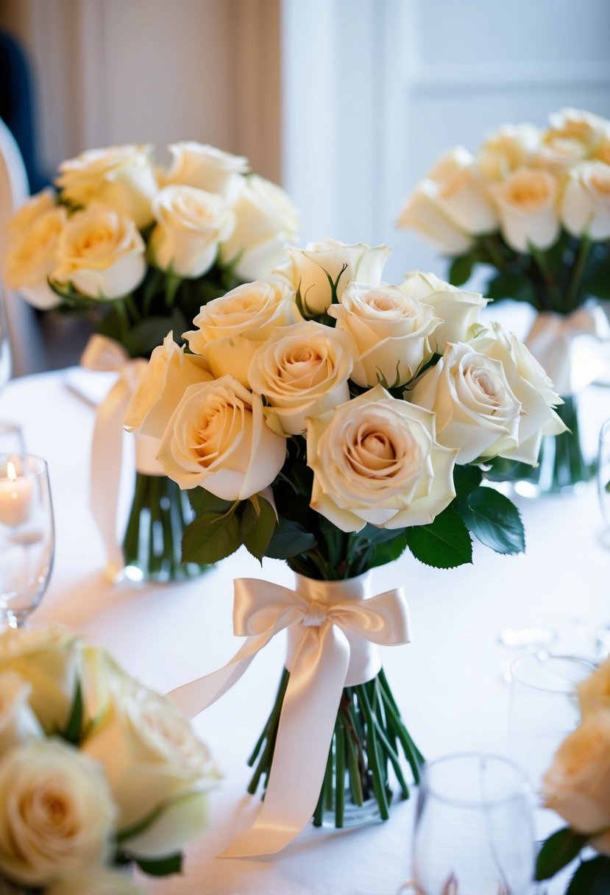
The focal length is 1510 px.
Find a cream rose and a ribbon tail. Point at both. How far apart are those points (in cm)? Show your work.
Cream rose: pixel (378, 464), depth ≈ 77.1 cm
Ribbon tail: pixel (299, 744), depth ≈ 86.9 cm
Difference across the image ≈ 16.7 cm
Depth difference = 86.9 − 77.1 = 9.8 cm
Distance = √(difference across the image² + depth difference²) = √(16.7² + 9.8²) = 19.4 cm
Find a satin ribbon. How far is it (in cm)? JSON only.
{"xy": [308, 683], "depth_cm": 87.0}
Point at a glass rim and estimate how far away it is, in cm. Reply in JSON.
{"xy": [480, 802], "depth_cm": 68.3}
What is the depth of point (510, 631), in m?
1.09
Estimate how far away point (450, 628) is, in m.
1.09
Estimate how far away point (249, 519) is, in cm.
83.3
